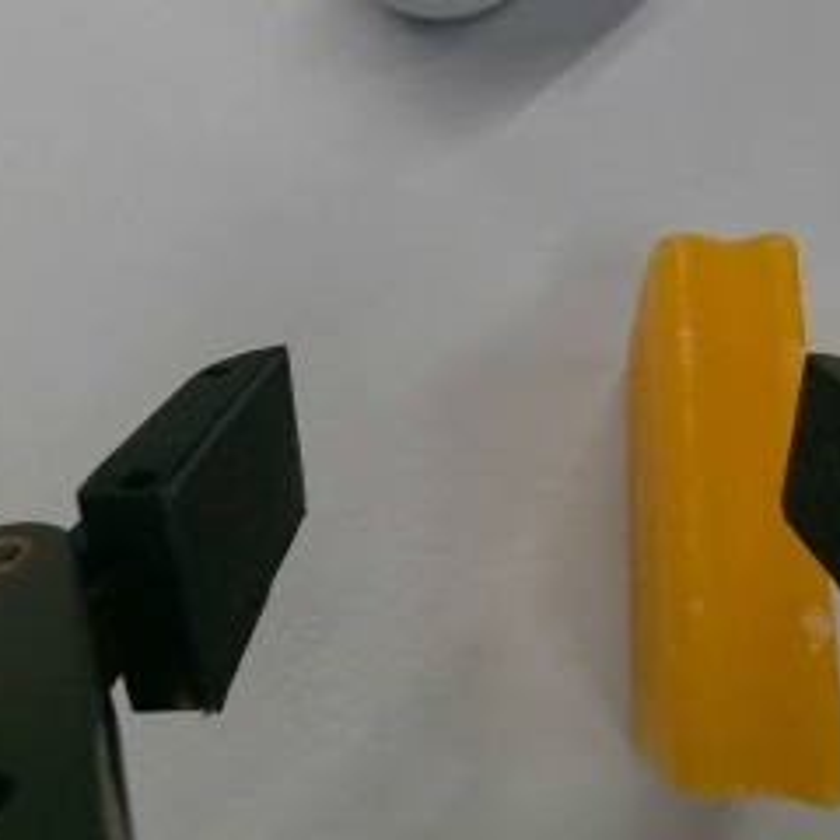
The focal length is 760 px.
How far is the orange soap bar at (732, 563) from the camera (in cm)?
14.4
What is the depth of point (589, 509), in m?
0.21
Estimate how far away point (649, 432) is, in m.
0.16
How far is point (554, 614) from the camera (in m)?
0.20
